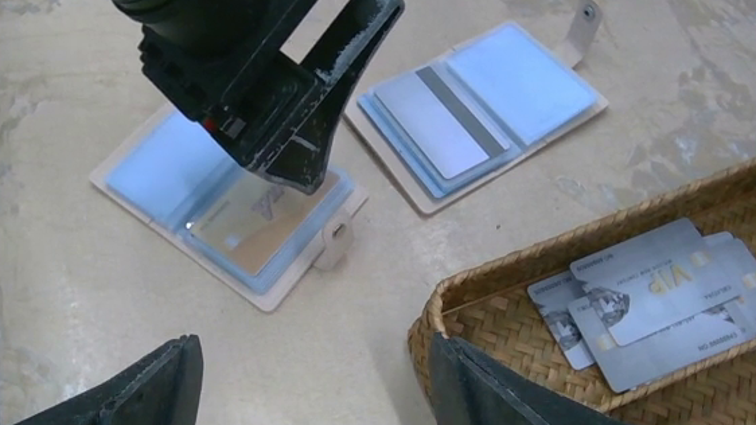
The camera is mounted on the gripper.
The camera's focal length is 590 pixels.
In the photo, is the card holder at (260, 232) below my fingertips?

No

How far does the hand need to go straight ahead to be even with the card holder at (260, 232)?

About 190mm

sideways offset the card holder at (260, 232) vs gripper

Left by 35mm

